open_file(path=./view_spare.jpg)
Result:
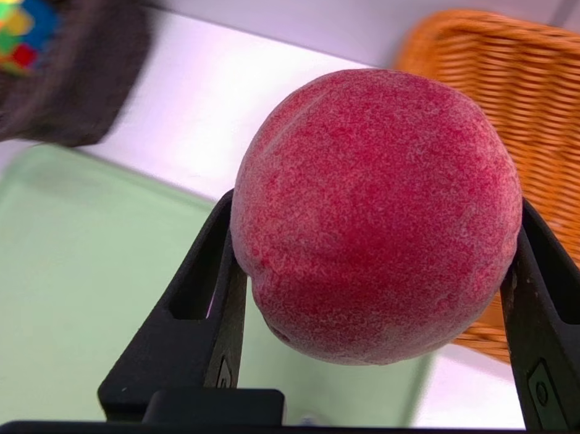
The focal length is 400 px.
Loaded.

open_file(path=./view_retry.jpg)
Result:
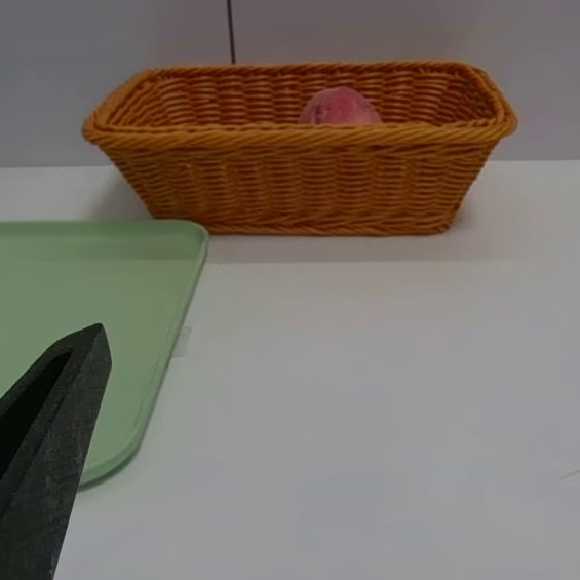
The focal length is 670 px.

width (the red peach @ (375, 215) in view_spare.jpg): 6.4 cm
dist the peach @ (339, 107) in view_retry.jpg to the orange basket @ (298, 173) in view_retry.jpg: 8.7 cm
